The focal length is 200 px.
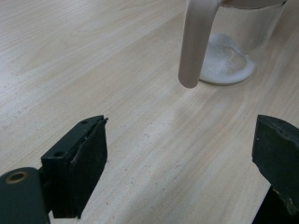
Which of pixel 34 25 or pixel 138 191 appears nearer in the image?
pixel 138 191

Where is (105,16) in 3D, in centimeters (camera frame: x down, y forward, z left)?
(-13.0, 28.0, 5.9)

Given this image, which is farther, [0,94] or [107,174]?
[0,94]

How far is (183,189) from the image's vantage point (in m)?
0.138

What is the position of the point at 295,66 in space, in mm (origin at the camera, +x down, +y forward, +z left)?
(-50, 210, -161)

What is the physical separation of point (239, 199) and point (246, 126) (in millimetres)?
62

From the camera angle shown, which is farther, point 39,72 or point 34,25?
point 34,25

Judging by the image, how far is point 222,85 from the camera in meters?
0.196

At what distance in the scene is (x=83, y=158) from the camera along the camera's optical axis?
0.240 feet

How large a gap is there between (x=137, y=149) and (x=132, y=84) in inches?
2.79

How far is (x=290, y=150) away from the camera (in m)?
0.069

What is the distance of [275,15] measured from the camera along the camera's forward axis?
0.469 feet

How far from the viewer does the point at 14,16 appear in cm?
28.4

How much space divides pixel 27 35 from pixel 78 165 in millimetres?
249

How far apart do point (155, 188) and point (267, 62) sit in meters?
0.182

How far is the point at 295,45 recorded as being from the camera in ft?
0.764

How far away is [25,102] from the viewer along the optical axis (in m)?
0.191

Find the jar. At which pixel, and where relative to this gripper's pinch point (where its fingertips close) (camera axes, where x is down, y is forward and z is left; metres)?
(230, 46), offset (-0.062, 0.050, -0.049)
